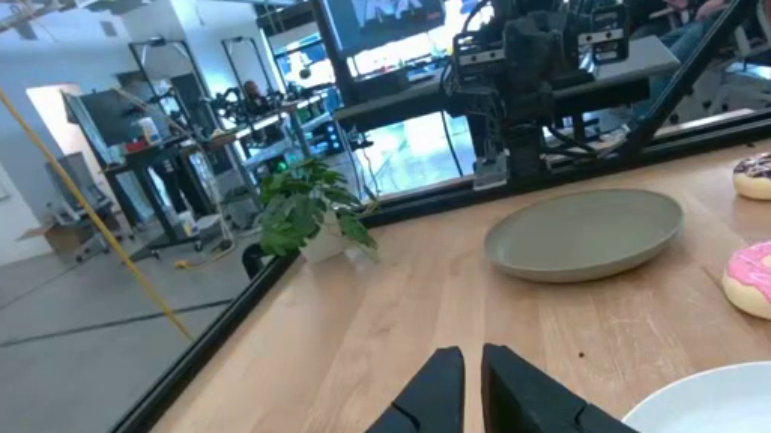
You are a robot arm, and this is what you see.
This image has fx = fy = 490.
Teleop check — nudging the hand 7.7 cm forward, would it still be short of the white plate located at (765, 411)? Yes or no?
yes

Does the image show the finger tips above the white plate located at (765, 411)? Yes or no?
Yes.

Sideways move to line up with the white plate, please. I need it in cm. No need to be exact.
About 18 cm right.

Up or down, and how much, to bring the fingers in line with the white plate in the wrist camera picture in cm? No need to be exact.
Around 10 cm down, I think.

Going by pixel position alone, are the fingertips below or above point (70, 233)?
The fingertips appear below point (70, 233) in the 2D image.

